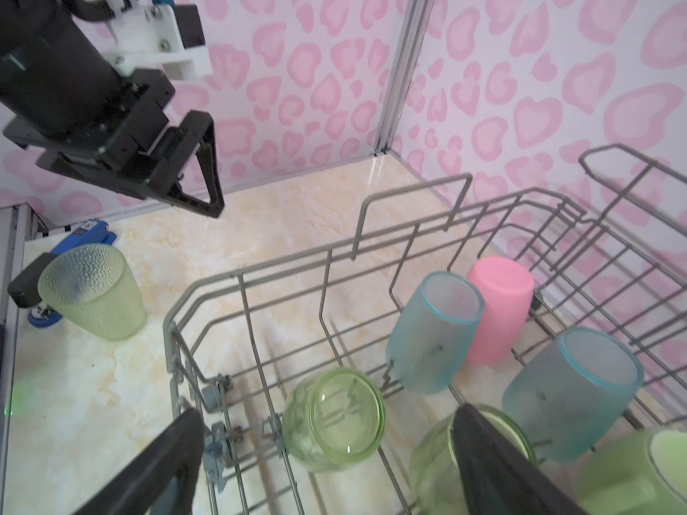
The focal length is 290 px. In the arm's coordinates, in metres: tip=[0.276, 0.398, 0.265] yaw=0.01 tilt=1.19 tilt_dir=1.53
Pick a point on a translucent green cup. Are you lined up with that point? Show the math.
Translucent green cup: pixel (86, 285)
Going straight down, the gripper lands at: (298, 491)
Error right in the picture: about -0.246 m
Error up in the picture: about 0.171 m
Picture right, in the arm's axes = (cos(yaw), sin(yaw)) = (cos(0.01), sin(0.01)) = (1.000, 0.010)
Picture up, in the arm's axes = (-sin(yaw), cos(yaw)) = (-0.010, 1.000)
Move = error right * picture right + error up * picture up = -0.246 * (1.000, 0.010) + 0.171 * (-0.010, 1.000) = (-0.248, 0.169) m
Goal = tip + move = (0.276, 0.398) + (-0.248, 0.169) = (0.028, 0.567) m
Distance to move = sqrt((-0.248)^2 + 0.169^2) = 0.300 m
Lined up (within 0.02 m)? 0.300 >= 0.02, so no
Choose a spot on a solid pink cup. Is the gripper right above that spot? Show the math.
Solid pink cup: pixel (501, 277)
Going straight down, the gripper lands at: (298, 491)
Error right in the picture: about 0.202 m
Error up in the picture: about 0.159 m
Picture right, in the arm's axes = (cos(yaw), sin(yaw)) = (cos(0.01), sin(0.01)) = (1.000, 0.010)
Picture up, in the arm's axes = (-sin(yaw), cos(yaw)) = (-0.010, 1.000)
Move = error right * picture right + error up * picture up = 0.202 * (1.000, 0.010) + 0.159 * (-0.010, 1.000) = (0.200, 0.161) m
Goal = tip + move = (0.276, 0.398) + (0.200, 0.161) = (0.476, 0.559) m
Distance to move = sqrt(0.200^2 + 0.161^2) = 0.257 m
Lined up (within 0.02 m)? 0.257 >= 0.02, so no
